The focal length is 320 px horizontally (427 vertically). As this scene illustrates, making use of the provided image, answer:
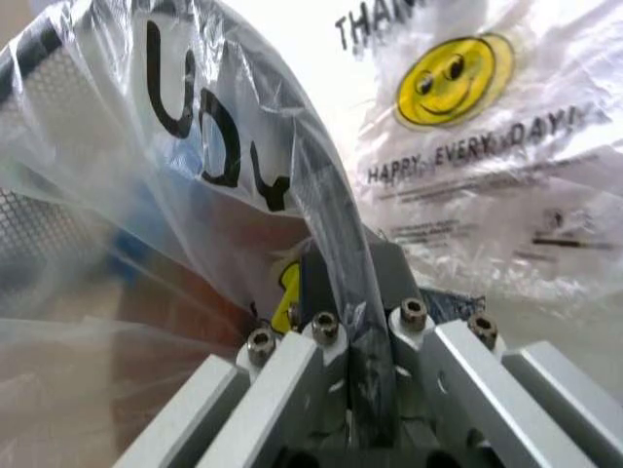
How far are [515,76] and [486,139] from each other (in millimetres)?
48

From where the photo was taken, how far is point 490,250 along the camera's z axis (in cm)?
32.3

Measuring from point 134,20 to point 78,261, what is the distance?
10.6 cm

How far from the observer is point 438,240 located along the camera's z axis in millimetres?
366

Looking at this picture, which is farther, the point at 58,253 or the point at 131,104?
the point at 58,253

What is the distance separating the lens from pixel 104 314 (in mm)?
177

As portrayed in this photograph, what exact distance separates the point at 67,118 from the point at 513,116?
0.325 meters

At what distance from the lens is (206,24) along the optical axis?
0.098 meters

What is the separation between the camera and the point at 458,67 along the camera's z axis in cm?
31.4

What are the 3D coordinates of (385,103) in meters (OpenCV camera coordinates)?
(0.093, -0.120, 0.382)

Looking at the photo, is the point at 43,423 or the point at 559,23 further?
the point at 559,23

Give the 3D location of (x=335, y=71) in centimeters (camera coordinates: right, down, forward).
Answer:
(3.5, -16.3, 42.0)

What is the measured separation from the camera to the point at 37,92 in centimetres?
13.2

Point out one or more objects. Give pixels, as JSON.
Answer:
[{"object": "bag", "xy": [195, 146]}]

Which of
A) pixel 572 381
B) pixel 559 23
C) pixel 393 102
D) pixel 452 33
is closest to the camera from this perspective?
pixel 572 381

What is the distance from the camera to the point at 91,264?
16.9cm

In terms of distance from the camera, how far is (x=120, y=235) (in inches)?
6.57

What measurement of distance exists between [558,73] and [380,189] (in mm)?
200
